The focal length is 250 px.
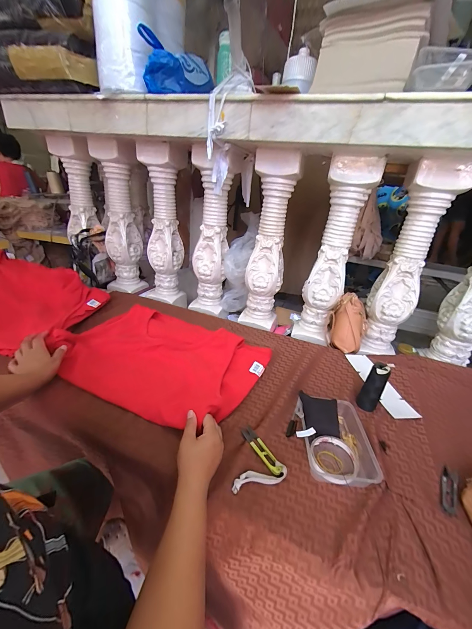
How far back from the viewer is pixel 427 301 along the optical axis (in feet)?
3.277

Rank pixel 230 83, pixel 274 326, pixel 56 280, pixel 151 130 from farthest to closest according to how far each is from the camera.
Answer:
pixel 274 326 > pixel 56 280 > pixel 151 130 > pixel 230 83

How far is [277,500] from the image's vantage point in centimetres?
39.8

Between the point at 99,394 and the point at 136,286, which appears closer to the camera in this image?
the point at 99,394

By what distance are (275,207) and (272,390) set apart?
54.0 centimetres

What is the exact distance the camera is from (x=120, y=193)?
3.333ft

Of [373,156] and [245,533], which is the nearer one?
[245,533]

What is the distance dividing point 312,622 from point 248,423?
27.8cm

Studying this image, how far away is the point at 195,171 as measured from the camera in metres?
1.251

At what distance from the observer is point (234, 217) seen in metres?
1.300

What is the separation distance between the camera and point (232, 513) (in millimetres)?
379

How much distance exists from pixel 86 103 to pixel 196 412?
2.824 ft

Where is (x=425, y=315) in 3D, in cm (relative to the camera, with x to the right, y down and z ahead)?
(76.3, 0.2, 102.4)

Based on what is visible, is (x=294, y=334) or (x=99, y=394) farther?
(x=294, y=334)

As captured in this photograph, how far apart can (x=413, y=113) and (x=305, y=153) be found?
0.235 metres

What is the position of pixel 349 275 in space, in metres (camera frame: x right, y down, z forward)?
(0.790, -0.273, 1.774)

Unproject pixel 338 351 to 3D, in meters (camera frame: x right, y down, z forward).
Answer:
(0.310, 0.113, 0.769)

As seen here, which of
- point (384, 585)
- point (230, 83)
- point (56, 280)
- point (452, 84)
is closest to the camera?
point (384, 585)

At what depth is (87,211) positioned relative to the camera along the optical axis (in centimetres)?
105.7

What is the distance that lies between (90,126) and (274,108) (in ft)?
1.787

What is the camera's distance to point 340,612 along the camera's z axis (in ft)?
1.112

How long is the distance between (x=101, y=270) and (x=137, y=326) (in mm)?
450

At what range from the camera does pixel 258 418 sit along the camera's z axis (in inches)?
20.84
